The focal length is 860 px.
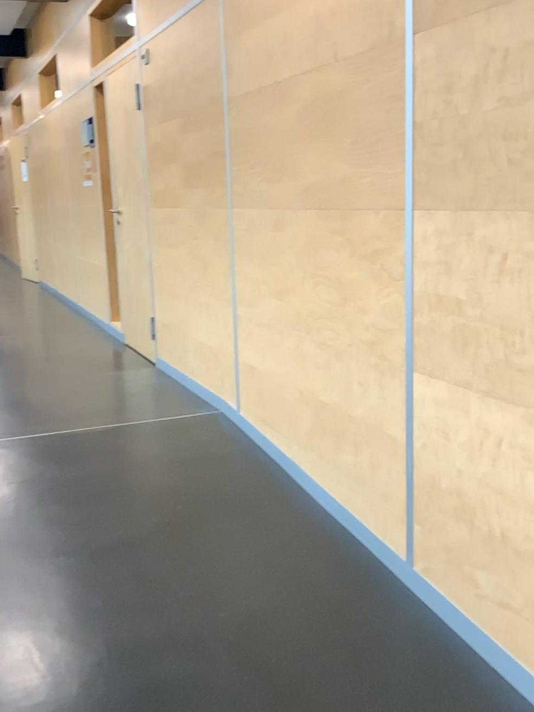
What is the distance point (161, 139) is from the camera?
4862mm

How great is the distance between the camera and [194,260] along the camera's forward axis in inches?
180

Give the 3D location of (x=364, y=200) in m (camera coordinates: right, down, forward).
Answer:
(0.32, -0.52, 2.87)

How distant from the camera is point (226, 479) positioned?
12.0ft

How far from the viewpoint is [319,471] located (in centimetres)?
337

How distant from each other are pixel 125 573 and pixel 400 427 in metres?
1.05

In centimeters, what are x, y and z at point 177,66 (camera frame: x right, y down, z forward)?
(-48, -155, 458)

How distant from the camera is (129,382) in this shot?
4.90m

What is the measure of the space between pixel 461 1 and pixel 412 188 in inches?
21.0

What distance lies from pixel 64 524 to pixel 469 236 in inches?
73.4

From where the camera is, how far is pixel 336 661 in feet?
7.96

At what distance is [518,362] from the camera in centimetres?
219

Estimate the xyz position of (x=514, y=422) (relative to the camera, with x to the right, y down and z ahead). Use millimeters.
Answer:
(633, 172, 2236)

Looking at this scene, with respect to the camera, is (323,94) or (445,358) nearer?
(445,358)

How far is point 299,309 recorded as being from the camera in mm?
3414

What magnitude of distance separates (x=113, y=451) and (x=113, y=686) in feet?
5.81

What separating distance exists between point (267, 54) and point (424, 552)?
2.05 m

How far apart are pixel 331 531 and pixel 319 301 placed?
2.82 feet

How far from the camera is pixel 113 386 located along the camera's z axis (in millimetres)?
4912
